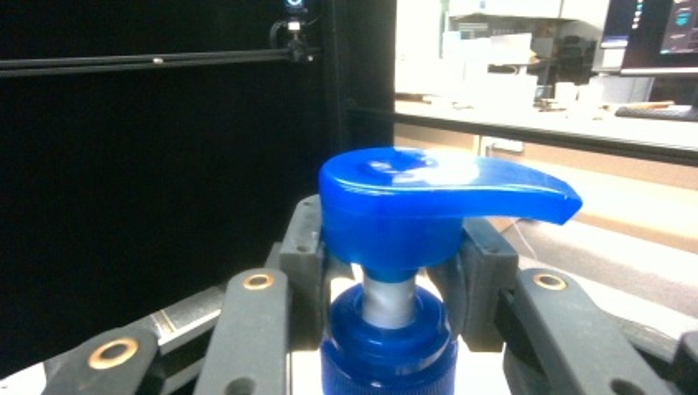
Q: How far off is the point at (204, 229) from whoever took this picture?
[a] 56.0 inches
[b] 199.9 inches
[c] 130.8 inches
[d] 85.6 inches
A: [a]
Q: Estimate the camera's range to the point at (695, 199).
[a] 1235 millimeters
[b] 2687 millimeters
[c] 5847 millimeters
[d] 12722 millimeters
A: [a]
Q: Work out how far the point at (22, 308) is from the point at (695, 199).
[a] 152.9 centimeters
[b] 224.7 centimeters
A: [b]
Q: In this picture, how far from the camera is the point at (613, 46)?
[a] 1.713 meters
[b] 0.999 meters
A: [a]
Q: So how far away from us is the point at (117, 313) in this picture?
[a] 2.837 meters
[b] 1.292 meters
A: [b]
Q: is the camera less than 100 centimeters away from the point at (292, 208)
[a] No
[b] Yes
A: [a]
